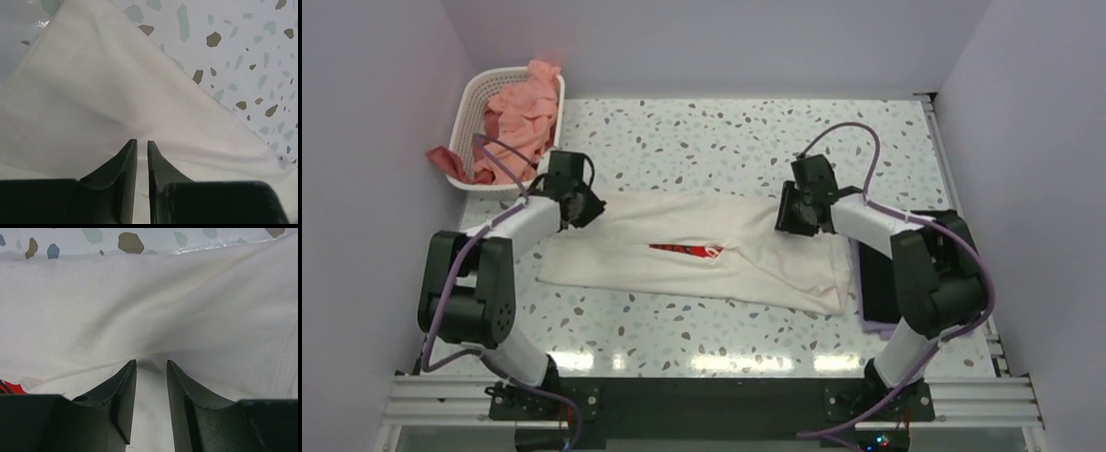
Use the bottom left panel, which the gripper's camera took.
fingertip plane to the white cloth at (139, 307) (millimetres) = 40
